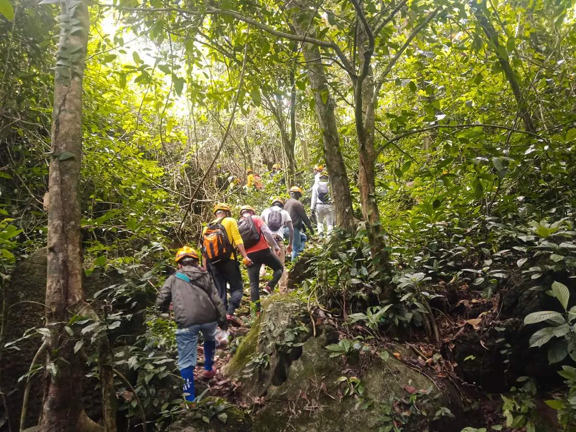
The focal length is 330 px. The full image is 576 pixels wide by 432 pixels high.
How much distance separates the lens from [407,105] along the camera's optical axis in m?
5.98

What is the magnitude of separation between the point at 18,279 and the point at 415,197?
5.43 m

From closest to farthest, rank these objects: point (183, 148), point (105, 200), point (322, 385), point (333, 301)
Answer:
point (322, 385), point (333, 301), point (105, 200), point (183, 148)

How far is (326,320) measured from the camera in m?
3.89

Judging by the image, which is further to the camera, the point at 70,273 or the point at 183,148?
the point at 183,148

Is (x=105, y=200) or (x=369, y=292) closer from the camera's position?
(x=369, y=292)

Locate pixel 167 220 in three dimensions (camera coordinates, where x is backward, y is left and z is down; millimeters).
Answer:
(-8195, 2961, 100)

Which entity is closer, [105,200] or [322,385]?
[322,385]

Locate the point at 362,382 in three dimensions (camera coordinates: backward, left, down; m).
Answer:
(-3.33, -0.74, 1.66)

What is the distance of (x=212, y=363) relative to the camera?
4.55m

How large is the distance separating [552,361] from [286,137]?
22.8 feet

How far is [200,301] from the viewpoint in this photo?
13.1ft

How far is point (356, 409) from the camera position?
125 inches

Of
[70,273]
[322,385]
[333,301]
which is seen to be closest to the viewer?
[70,273]

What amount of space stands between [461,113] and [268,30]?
10.3 ft

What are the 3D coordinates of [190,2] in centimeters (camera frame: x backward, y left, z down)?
(-359, 105, -230)

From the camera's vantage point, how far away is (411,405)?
10.0 feet

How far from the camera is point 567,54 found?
15.3ft

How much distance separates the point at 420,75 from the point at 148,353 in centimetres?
539

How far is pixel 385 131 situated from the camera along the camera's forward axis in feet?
25.0

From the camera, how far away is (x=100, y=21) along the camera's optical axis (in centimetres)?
460

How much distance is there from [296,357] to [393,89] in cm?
470

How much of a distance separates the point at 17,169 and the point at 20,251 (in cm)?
116
